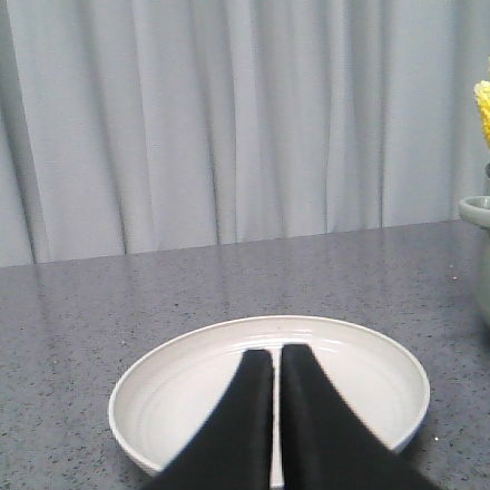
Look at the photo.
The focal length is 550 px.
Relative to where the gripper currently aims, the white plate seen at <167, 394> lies three inches left and six inches down.
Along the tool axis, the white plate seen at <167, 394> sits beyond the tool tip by eight inches.
